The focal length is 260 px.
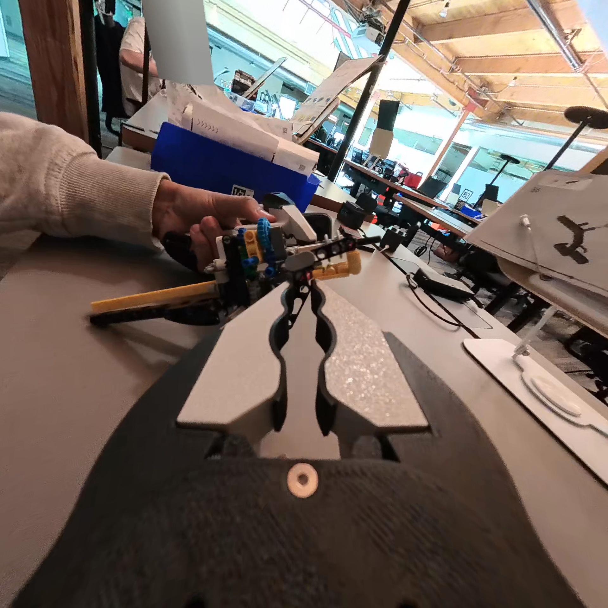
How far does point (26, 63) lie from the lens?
4130 mm

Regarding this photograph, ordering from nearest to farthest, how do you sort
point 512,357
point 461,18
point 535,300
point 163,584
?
1. point 163,584
2. point 512,357
3. point 535,300
4. point 461,18

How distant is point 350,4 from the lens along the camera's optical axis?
4651 millimetres

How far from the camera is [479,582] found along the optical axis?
3.9 centimetres

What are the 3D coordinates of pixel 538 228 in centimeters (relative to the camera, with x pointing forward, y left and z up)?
(31.7, -29.1, 9.3)

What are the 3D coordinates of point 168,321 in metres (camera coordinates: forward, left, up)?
(0.220, 0.117, -0.015)

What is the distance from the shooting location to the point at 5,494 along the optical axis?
111 mm

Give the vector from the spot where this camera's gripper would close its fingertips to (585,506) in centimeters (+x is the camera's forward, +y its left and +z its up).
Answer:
(7.7, -25.3, -19.7)

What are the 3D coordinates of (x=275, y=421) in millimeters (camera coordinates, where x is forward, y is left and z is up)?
(74, 8, -34)

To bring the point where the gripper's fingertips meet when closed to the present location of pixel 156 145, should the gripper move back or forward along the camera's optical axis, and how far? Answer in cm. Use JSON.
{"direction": "forward", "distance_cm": 24.5}

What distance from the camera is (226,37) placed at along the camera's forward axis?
4.720m

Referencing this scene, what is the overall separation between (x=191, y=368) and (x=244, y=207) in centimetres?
19.1

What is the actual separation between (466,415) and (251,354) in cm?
6.3

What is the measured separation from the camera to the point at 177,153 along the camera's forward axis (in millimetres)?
413

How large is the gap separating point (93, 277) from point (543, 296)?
0.480m

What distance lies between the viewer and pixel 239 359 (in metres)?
0.082

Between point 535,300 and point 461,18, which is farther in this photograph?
point 461,18

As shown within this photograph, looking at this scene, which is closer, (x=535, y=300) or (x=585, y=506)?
(x=585, y=506)

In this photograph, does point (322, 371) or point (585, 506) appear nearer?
point (322, 371)

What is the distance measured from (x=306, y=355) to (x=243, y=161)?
37.4 centimetres

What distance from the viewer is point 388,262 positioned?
60.8 centimetres

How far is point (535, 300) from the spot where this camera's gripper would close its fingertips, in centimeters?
207.7

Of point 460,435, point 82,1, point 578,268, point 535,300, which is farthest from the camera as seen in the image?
point 535,300

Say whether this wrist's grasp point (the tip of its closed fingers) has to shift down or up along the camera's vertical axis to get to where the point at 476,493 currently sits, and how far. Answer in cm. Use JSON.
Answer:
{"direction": "down", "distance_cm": 5.3}

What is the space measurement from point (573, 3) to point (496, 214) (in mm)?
5603

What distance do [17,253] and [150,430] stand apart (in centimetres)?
28.9

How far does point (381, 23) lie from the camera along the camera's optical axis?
15.407 feet
